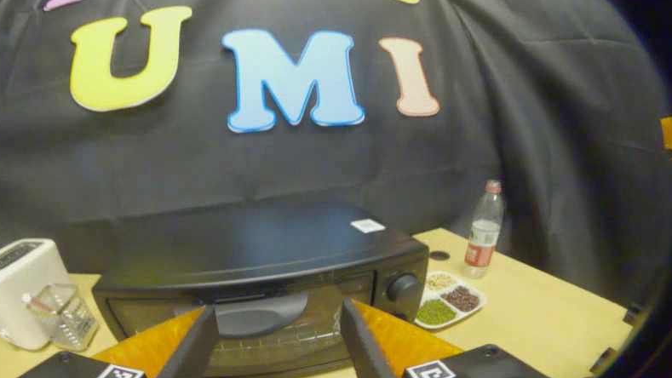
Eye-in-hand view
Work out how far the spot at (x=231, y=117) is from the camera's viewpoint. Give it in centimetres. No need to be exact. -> about 60cm
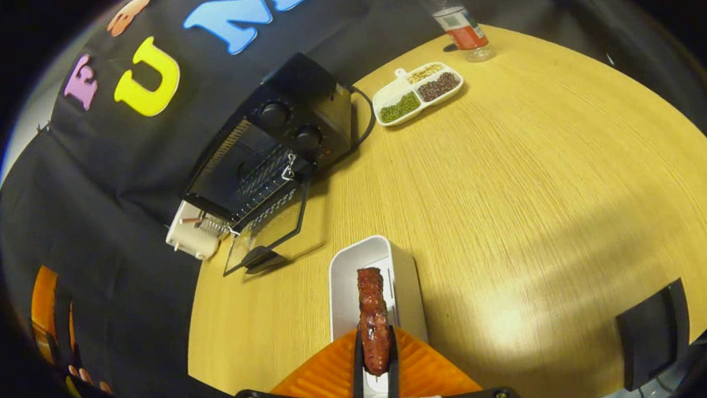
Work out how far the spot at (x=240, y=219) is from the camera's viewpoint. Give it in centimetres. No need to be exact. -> about 46cm
